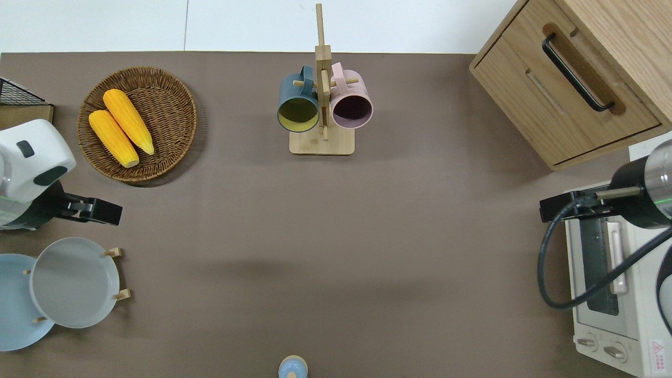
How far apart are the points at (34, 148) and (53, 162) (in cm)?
2.3
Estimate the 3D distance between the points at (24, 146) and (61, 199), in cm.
9.2
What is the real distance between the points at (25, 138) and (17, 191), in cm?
5.9
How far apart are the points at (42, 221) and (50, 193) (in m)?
0.039
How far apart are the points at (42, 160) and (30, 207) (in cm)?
6.7
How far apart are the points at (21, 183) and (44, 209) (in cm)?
7.0
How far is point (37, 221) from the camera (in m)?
0.437
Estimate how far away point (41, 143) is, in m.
0.395
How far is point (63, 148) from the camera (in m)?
0.402
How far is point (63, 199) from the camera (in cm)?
46.0
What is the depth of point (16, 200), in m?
0.384
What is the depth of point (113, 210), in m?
0.520
